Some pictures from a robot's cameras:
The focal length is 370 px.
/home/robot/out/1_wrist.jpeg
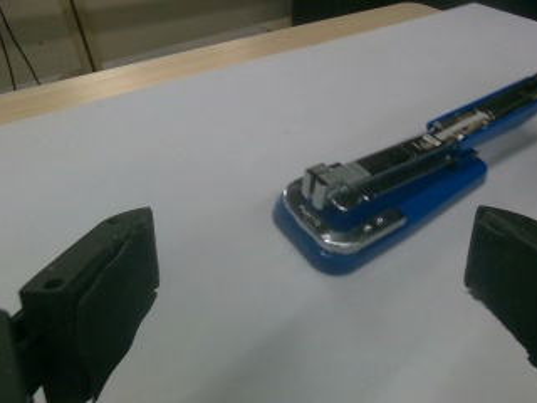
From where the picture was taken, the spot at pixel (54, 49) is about 1200 mm away.
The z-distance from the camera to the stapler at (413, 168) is 196 mm.
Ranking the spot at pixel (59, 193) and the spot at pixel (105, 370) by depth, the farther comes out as the spot at pixel (59, 193).
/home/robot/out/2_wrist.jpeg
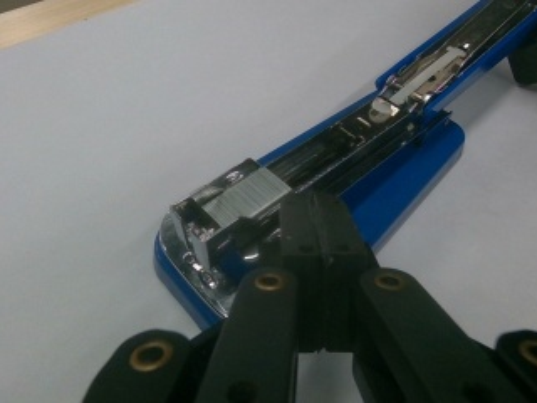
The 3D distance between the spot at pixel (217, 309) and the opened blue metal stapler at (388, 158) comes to 81 mm.
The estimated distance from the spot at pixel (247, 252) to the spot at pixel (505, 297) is 93 mm.
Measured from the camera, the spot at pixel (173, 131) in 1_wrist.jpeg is 259 mm away.
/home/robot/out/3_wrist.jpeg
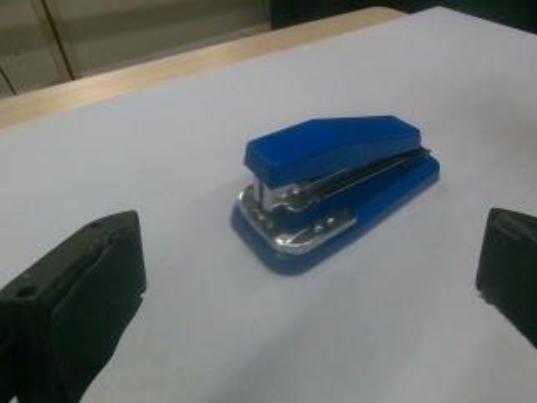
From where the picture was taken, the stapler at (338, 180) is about 193 mm away.
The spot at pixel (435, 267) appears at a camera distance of 185 mm.
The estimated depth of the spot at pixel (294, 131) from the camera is 172 mm.
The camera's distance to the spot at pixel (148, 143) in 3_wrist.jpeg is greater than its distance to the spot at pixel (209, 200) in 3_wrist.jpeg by 42 mm.
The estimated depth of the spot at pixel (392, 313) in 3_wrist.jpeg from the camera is 167 mm.
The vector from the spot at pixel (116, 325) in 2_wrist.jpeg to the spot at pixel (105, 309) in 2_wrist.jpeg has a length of 7 mm.
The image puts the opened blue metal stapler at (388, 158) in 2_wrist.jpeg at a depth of 133 mm.
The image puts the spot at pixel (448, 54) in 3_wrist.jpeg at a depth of 380 mm.
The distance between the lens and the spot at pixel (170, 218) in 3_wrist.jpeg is 208 mm.
